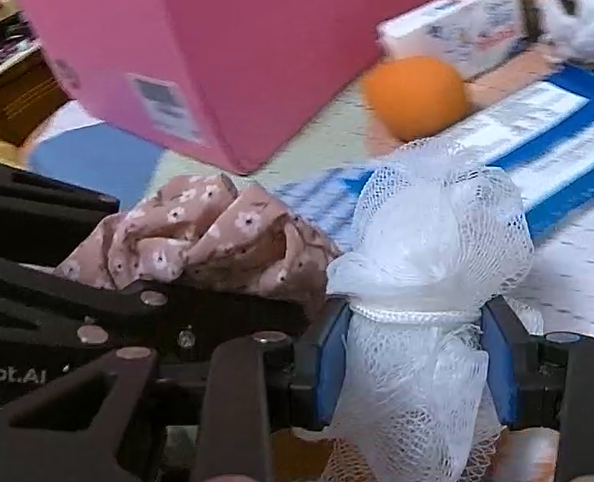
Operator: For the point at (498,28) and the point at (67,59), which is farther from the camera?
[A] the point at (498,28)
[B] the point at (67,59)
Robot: B
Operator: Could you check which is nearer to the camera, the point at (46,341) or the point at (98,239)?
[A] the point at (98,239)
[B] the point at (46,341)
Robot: B
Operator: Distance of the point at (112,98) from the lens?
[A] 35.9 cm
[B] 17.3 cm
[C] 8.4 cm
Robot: A
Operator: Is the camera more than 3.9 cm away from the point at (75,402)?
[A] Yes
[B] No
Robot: A
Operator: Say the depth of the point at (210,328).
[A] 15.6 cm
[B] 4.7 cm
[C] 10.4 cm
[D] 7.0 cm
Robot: A
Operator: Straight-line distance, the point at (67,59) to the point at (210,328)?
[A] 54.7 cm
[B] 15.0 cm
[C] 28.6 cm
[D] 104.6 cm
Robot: C
